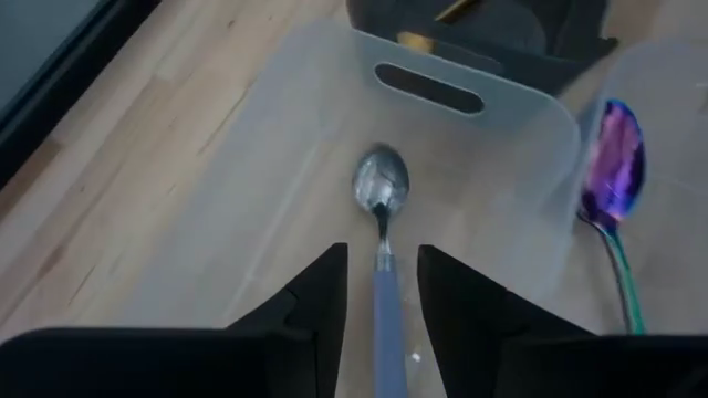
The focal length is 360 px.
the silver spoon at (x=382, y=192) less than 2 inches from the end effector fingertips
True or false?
False

